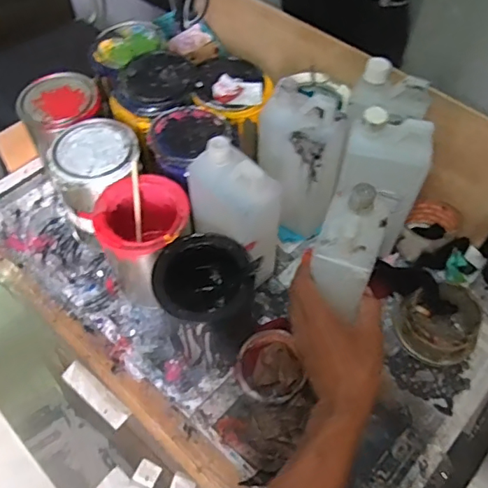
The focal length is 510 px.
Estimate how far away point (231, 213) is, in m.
0.56
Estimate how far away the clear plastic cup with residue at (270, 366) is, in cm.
59.0
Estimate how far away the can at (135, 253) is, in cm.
63.3
